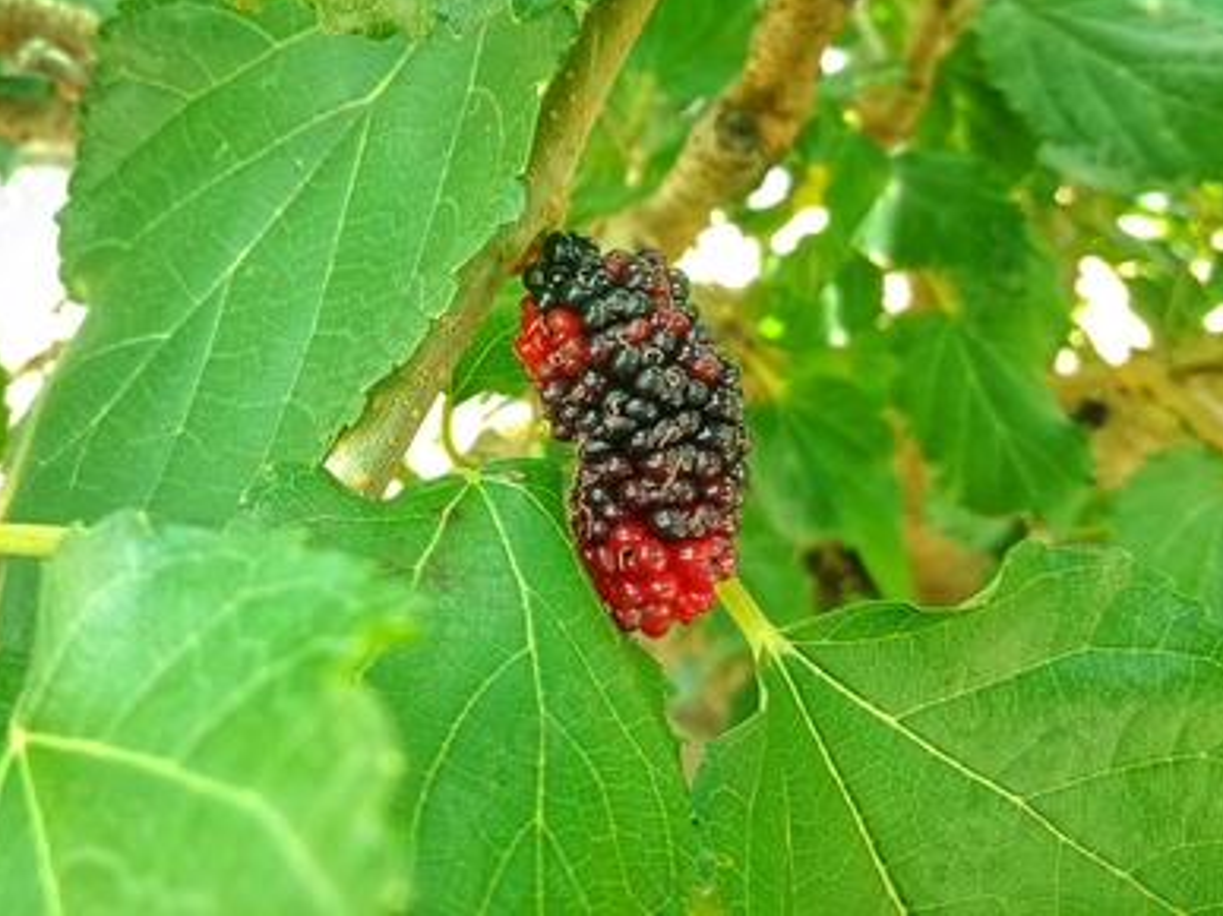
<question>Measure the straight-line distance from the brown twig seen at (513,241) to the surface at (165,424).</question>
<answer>Around 3.1 cm, point to point.</answer>
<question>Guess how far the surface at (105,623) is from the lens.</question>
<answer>Roughly 15.2 cm.</answer>
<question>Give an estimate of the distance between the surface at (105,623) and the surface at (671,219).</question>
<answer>Roughly 13.1 cm.</answer>
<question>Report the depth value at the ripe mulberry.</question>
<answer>19.1 cm.</answer>
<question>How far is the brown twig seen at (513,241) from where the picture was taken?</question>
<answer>Roughly 19.6 cm from the viewpoint.</answer>
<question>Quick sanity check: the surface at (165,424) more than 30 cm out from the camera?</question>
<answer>No</answer>
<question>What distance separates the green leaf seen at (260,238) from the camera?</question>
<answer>Around 21.0 cm.</answer>
